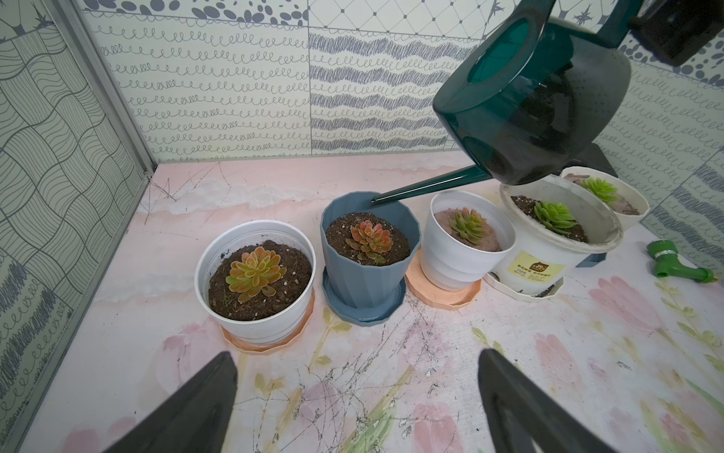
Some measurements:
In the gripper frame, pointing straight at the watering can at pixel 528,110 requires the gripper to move up.
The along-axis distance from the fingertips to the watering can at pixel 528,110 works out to 0.204 meters.
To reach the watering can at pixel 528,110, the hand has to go right.
